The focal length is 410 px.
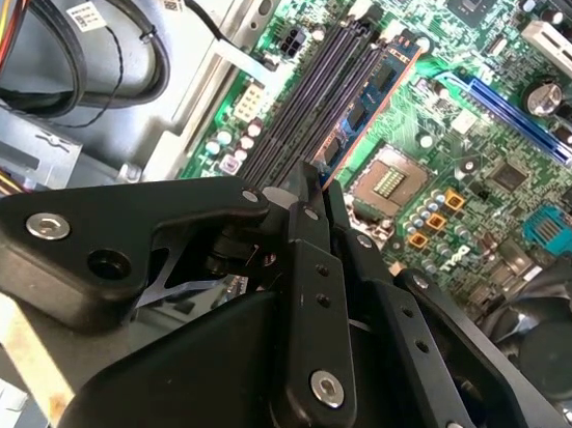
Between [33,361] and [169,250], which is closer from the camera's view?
[33,361]

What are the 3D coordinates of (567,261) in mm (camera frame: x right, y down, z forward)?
(165, 28, 235)

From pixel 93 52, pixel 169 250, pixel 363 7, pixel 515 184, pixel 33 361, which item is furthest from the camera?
pixel 515 184

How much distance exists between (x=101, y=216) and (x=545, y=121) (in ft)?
0.884

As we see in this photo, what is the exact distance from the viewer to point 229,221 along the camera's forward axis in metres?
0.103

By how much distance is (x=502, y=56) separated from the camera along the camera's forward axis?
0.231 metres

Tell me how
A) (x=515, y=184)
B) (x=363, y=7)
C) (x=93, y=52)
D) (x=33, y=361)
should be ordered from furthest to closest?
(x=515, y=184), (x=93, y=52), (x=363, y=7), (x=33, y=361)

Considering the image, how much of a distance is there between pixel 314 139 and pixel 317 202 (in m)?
0.124

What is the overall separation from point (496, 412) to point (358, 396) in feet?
0.108

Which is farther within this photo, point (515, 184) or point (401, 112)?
point (515, 184)

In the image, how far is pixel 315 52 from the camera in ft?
0.743

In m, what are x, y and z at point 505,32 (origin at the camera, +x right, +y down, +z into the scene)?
(0.124, -0.103, 0.224)

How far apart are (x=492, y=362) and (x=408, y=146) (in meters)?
0.187

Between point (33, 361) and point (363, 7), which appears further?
point (363, 7)

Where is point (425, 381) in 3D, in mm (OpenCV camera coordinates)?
(25, 30, 72)

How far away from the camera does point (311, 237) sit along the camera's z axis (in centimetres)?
10.8

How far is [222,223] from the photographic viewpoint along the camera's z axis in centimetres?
10.2

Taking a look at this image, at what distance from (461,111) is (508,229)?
0.335ft

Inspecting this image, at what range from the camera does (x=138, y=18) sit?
215 mm

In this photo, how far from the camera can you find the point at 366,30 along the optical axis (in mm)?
213

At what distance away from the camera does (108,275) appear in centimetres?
6.9

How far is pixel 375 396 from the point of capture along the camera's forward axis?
0.243ft

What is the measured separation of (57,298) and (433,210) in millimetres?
253
